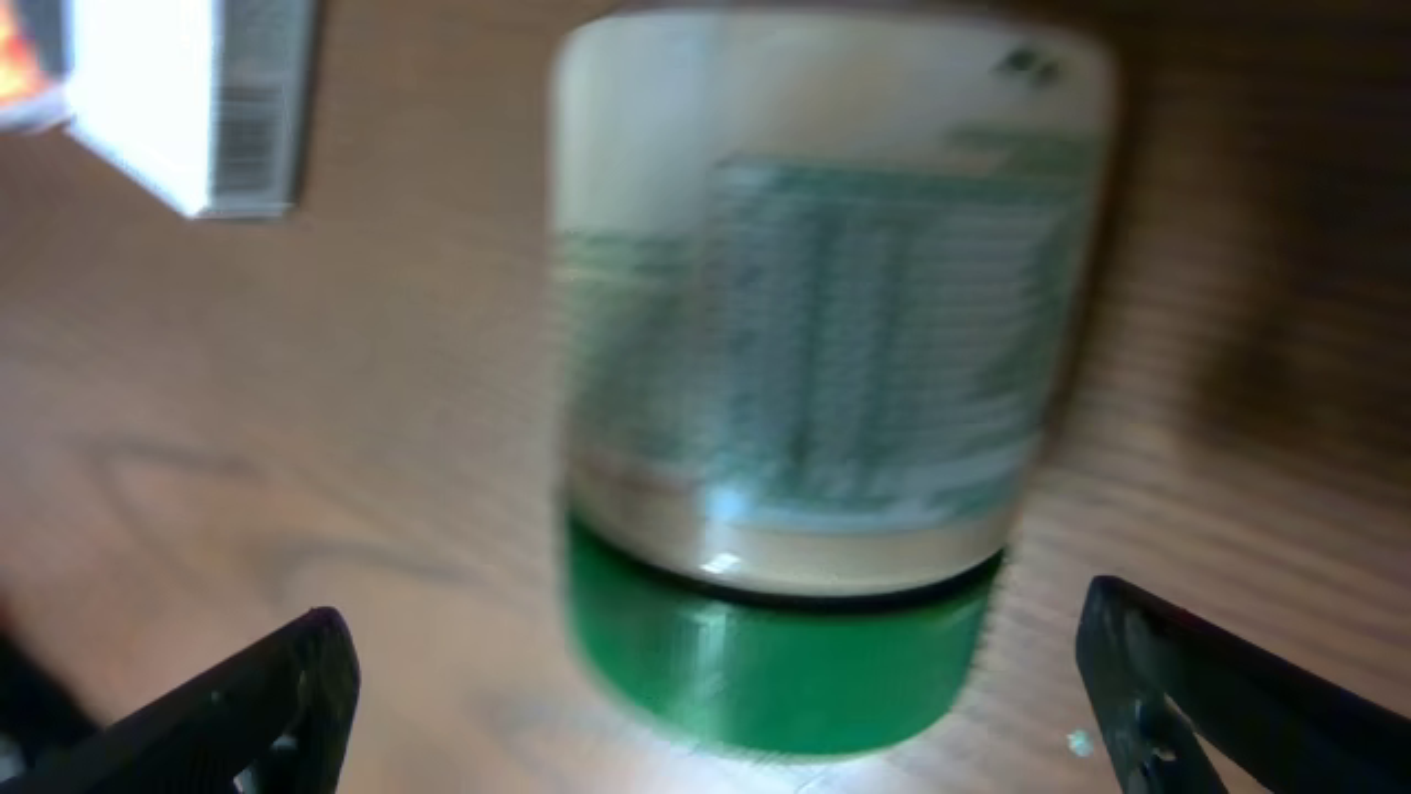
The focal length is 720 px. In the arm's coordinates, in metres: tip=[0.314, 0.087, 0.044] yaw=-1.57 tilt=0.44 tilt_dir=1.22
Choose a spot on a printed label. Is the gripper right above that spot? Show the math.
Printed label: at (847, 331)
Where the gripper would land: (697, 656)
Error right in the picture ≈ 0.018 m
Error up in the picture ≈ 0.045 m
Picture right, in the arm's axes = (cos(yaw), sin(yaw)) = (cos(-1.57), sin(-1.57)) = (0.001, -1.000)
Picture up, in the arm's axes = (-sin(yaw), cos(yaw)) = (1.000, 0.001)
Move = error right * picture right + error up * picture up = 0.018 * (0.001, -1.000) + 0.045 * (1.000, 0.001) = (0.045, -0.018) m
Target = tip + move = (0.314, 0.087) + (0.045, -0.018) = (0.359, 0.069) m
Distance to move = sqrt(0.045^2 + (-0.018)^2) = 0.048 m
Lined up (within 0.02 m)? 0.048 >= 0.02, so no
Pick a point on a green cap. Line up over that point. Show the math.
Green cap: at (772, 660)
Where the gripper would land: (697, 656)
Error right in the picture ≈ 0.011 m
Error up in the picture ≈ 0.004 m
Picture right, in the arm's axes = (cos(yaw), sin(yaw)) = (cos(-1.57), sin(-1.57)) = (0.001, -1.000)
Picture up, in the arm's axes = (-sin(yaw), cos(yaw)) = (1.000, 0.001)
Move = error right * picture right + error up * picture up = 0.011 * (0.001, -1.000) + 0.004 * (1.000, 0.001) = (0.004, -0.011) m
Target = tip + move = (0.314, 0.087) + (0.004, -0.011) = (0.318, 0.076) m
Distance to move = sqrt(0.004^2 + (-0.011)^2) = 0.012 m
Lined up before moving (within 0.02 m)? 0.012 < 0.02, so yes
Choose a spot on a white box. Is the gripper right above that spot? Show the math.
White box: at (199, 100)
Where the gripper would land: (697, 656)
Error right in the picture ≈ -0.135 m
Error up in the picture ≈ 0.078 m
Picture right, in the arm's axes = (cos(yaw), sin(yaw)) = (cos(-1.57), sin(-1.57)) = (0.001, -1.000)
Picture up, in the arm's axes = (-sin(yaw), cos(yaw)) = (1.000, 0.001)
Move = error right * picture right + error up * picture up = -0.135 * (0.001, -1.000) + 0.078 * (1.000, 0.001) = (0.078, 0.135) m
Target = tip + move = (0.314, 0.087) + (0.078, 0.135) = (0.392, 0.222) m
Distance to move = sqrt(0.078^2 + 0.135^2) = 0.156 m
Lined up (within 0.02 m)? 0.156 >= 0.02, so no
